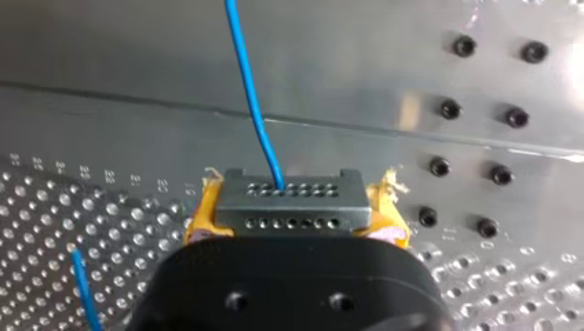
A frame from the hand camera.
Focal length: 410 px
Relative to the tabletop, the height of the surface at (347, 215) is 12.0 centimetres.
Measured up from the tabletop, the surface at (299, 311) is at 16.4 centimetres.
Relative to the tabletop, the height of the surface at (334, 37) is 0.0 centimetres.
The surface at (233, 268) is 15.7 centimetres above the tabletop.
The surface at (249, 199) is 12.3 centimetres above the tabletop.
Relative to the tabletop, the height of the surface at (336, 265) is 15.1 centimetres.
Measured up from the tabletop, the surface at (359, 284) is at 15.5 centimetres.
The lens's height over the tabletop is 22.0 centimetres.
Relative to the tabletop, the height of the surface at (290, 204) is 12.2 centimetres.
